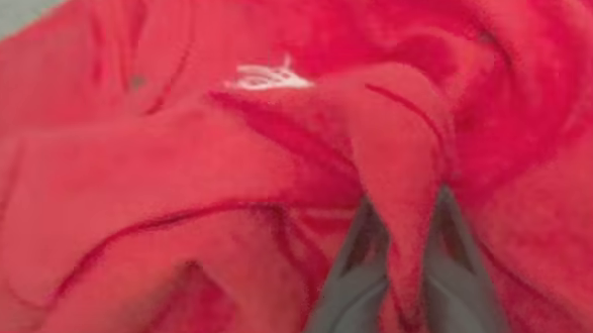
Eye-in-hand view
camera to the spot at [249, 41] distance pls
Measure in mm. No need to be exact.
151 millimetres
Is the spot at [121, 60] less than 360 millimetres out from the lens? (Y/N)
Y
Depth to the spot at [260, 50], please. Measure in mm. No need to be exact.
149 millimetres
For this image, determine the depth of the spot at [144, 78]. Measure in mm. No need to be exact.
159 millimetres
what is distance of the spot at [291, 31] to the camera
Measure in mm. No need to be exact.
146 millimetres
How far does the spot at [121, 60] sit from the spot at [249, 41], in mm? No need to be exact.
40 millimetres
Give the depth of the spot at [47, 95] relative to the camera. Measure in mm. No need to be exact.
169 millimetres
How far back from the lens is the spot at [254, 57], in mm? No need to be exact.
149 millimetres
